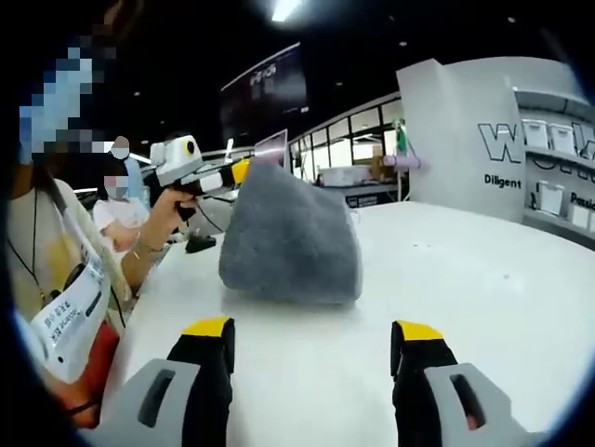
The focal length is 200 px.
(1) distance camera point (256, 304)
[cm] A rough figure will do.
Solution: Maybe 26 cm.
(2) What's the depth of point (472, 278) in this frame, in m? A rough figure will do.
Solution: I'd estimate 0.24 m.
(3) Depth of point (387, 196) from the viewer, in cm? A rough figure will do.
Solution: 254 cm from the camera.
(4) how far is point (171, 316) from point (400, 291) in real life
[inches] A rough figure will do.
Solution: Around 14 in.
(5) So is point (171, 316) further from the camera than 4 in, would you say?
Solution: yes
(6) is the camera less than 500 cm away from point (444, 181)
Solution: yes
